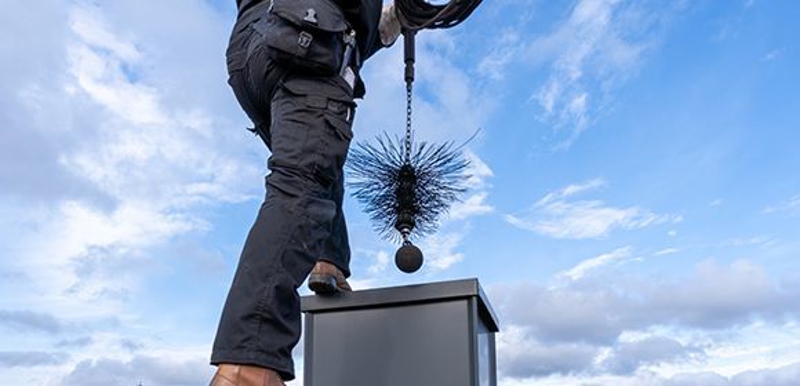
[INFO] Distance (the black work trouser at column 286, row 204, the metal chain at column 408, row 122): 1.1 meters
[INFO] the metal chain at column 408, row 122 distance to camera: 4.0 meters
